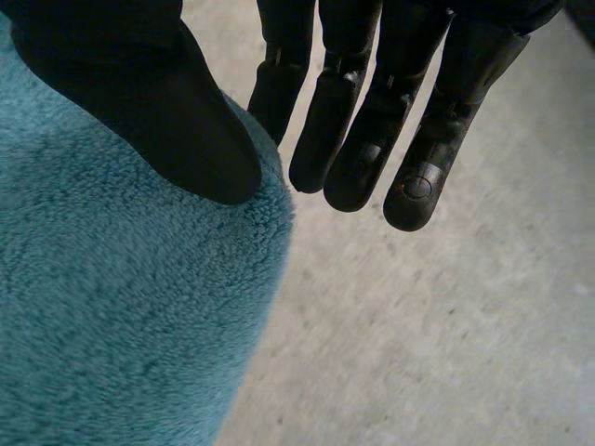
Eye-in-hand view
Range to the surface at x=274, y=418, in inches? about 20.7 inches
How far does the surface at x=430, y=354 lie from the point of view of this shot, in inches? about 23.7 inches
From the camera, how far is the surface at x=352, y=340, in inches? about 22.7 inches
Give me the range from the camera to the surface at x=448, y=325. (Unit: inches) about 24.5 inches
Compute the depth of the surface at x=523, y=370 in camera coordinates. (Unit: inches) about 25.3 inches
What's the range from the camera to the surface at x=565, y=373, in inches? about 26.1 inches
